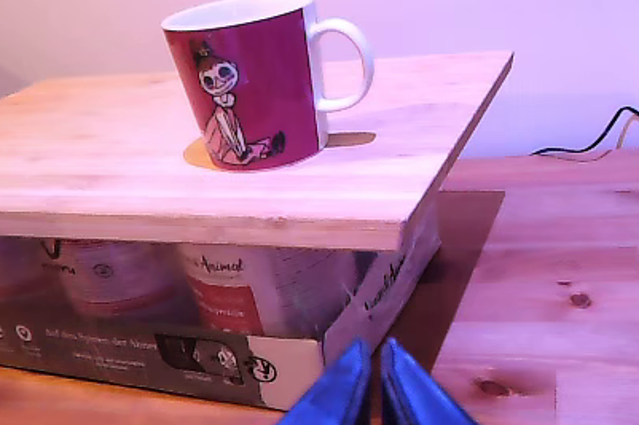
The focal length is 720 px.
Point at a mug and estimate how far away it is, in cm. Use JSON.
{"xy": [244, 51], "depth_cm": 36.8}
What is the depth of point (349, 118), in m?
0.465
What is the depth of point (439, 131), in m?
0.419
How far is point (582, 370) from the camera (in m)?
0.421
